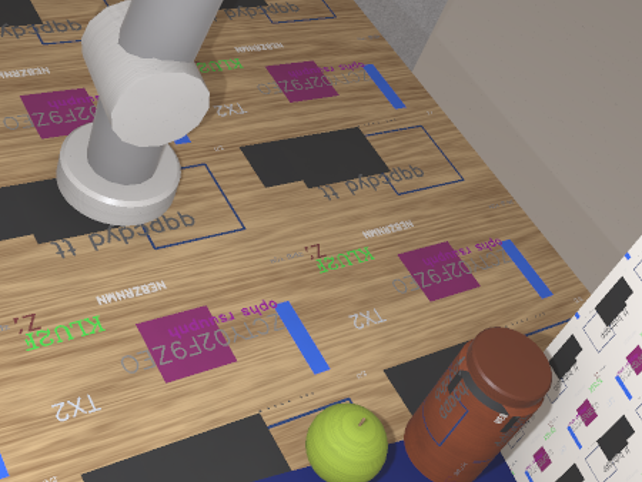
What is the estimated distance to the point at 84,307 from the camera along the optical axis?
87.7 cm

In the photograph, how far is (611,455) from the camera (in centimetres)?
79.9

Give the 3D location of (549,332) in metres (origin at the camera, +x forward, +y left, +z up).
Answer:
(1.048, -0.241, -0.097)

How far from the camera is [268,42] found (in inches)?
48.13

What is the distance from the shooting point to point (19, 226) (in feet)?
2.991

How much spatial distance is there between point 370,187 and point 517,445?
342mm

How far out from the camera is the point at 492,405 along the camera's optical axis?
78.7 centimetres

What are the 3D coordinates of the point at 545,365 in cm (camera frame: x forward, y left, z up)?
(80.9, -18.3, -10.1)

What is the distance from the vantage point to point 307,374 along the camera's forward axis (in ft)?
2.982

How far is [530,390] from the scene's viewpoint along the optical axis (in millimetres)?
786

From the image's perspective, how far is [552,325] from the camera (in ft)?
3.465

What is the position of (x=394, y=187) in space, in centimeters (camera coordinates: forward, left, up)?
(111.9, -8.3, 6.1)

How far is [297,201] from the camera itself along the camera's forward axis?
1.053m
